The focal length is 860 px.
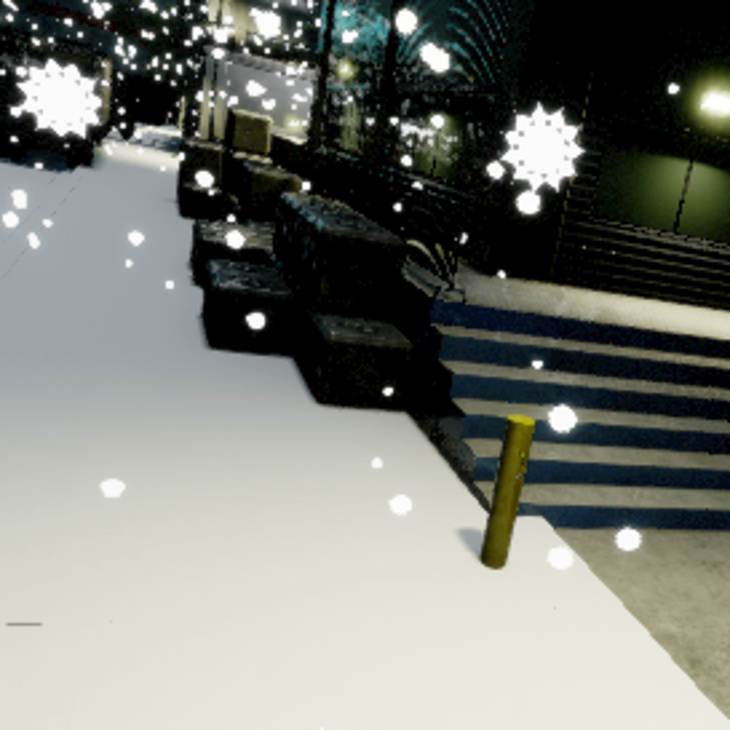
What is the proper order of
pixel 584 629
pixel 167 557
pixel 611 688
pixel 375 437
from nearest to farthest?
1. pixel 611 688
2. pixel 584 629
3. pixel 167 557
4. pixel 375 437

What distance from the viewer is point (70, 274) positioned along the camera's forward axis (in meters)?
14.5

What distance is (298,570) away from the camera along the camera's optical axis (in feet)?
19.5

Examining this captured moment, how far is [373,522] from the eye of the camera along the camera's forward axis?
686cm

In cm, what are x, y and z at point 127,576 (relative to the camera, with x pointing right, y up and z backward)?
(-142, -134, -567)

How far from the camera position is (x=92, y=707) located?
4.38m

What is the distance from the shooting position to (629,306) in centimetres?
1168

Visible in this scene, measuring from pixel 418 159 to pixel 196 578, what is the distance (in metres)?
12.7

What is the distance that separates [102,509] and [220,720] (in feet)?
8.45

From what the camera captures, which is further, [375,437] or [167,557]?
[375,437]

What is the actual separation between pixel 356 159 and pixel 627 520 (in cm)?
1575

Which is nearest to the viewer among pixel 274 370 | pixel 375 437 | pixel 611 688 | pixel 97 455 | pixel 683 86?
pixel 611 688

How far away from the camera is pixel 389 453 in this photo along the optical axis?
8520 millimetres

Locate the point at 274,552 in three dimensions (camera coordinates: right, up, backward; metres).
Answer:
(-0.60, -1.33, -6.18)

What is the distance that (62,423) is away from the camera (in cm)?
818

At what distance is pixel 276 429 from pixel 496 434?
2.16 metres

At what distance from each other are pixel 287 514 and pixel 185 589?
138 centimetres

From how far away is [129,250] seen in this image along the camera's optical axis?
693 inches

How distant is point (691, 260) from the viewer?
1282cm

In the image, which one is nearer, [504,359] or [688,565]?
[688,565]

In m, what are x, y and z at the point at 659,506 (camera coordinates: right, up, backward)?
(2.78, -1.34, -7.68)

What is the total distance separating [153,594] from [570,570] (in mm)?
2981

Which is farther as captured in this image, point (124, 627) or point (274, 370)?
point (274, 370)
